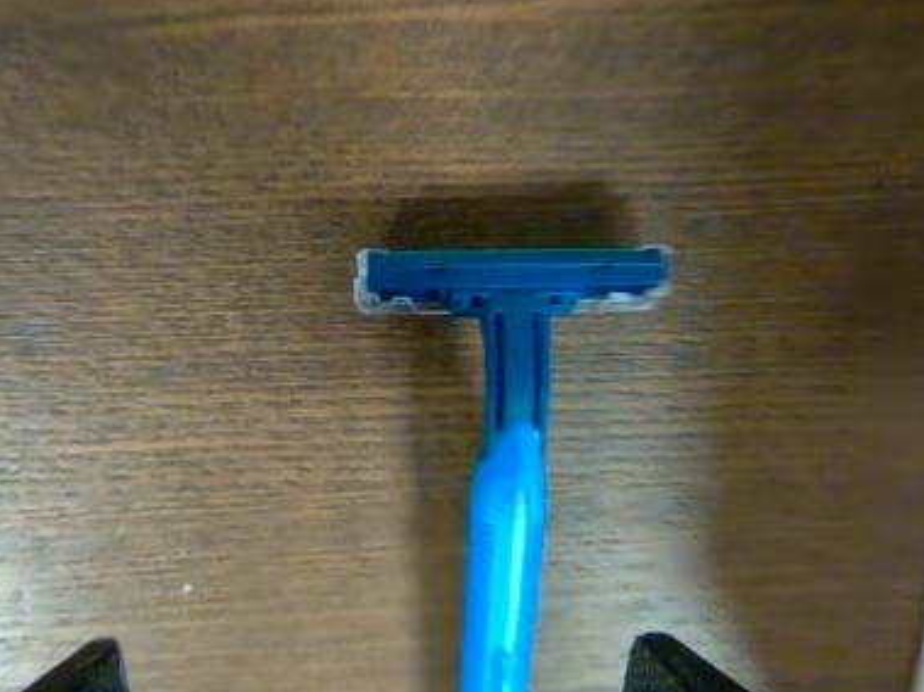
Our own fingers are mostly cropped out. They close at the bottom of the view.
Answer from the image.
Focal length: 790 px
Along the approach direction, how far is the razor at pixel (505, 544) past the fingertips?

24 mm

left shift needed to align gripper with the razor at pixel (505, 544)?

No

